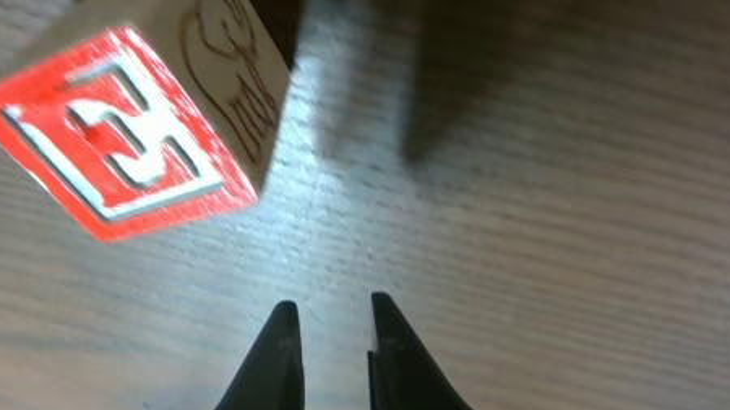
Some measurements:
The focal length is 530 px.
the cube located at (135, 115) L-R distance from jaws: 1 inch left.
